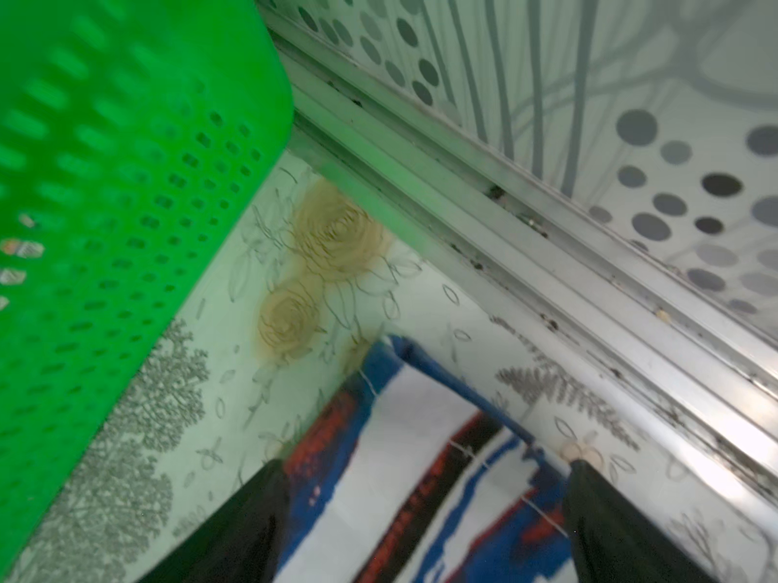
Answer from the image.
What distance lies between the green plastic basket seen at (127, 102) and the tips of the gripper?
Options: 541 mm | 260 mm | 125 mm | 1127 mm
125 mm
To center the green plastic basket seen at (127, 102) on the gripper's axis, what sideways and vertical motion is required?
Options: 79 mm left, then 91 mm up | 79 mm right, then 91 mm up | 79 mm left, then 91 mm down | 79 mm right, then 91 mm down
79 mm left, then 91 mm up
